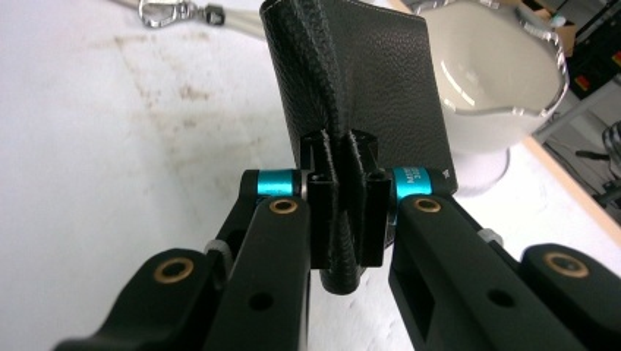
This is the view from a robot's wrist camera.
(1) Could you figure out which of the spot at pixel x=380, y=337 and the bowl @ x=500, y=81 is farther away?
Solution: The bowl @ x=500, y=81
(2) Could you figure out which of the spot at pixel x=309, y=146 and the spot at pixel x=201, y=220 is farther away?
Solution: The spot at pixel x=201, y=220
(3) Could you figure out which of the spot at pixel x=375, y=88 and the spot at pixel x=103, y=132 is farther away?
Solution: The spot at pixel x=103, y=132
(4) Could you figure out which of the spot at pixel x=347, y=107 and the spot at pixel x=399, y=332 is farther away?
Solution: The spot at pixel x=399, y=332
(5) Work out how far the spot at pixel x=375, y=88 is from the bowl @ x=500, y=81. Use cm.
Solution: About 18.9 cm
(6) Give an estimate of the distance between the spot at pixel x=103, y=132 and the spot at pixel x=309, y=146. Use cm.
Solution: About 16.2 cm
(7) Checking: how far is the spot at pixel x=201, y=220 from the spot at pixel x=347, y=107 (cm)?
Solution: About 12.3 cm
